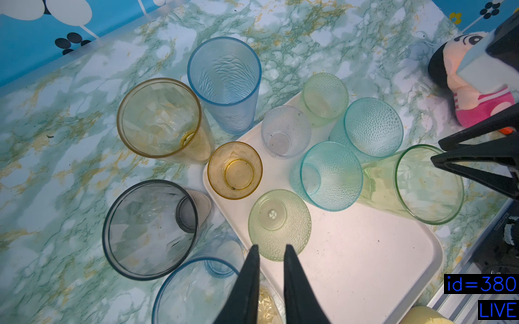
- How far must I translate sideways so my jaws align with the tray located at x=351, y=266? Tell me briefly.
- 13.8 centimetres right to line up with the tray located at x=351, y=266.
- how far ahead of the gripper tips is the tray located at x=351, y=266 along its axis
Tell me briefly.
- Still 12.9 centimetres.
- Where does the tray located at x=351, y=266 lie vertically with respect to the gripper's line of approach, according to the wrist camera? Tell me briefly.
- Target offset 21.6 centimetres down.
